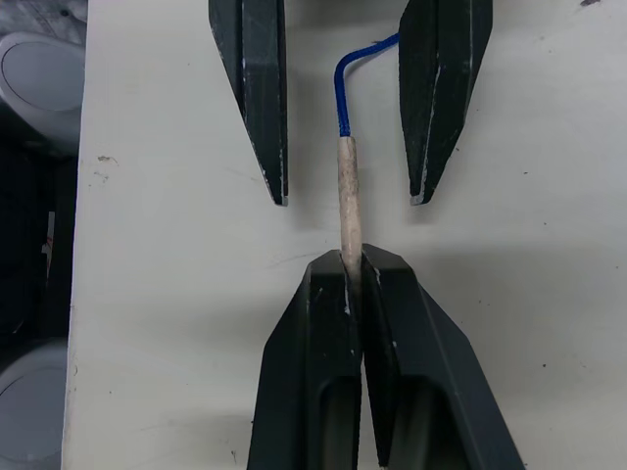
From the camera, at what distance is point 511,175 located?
0.108 meters

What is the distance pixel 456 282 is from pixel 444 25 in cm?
6.3

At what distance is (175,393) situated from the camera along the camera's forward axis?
4.23 inches

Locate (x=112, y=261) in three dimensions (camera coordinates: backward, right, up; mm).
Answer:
(-116, -62, -9)

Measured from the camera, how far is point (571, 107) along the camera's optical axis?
0.111 metres

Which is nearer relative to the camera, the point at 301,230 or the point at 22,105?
the point at 301,230

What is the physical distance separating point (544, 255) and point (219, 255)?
0.091 meters

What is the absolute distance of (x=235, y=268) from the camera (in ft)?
0.363

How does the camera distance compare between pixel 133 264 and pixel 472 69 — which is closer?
pixel 472 69

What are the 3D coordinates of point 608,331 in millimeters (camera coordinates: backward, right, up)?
(-98, 77, -26)

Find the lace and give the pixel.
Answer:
(348, 191)

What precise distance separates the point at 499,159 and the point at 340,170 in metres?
0.047

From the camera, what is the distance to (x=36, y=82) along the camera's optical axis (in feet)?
0.956

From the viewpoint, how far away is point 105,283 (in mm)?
115

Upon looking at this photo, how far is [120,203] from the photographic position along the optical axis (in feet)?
0.391

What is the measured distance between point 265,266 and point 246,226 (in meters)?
0.013

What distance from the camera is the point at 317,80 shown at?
0.379 feet

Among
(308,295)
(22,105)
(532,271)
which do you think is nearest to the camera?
(308,295)
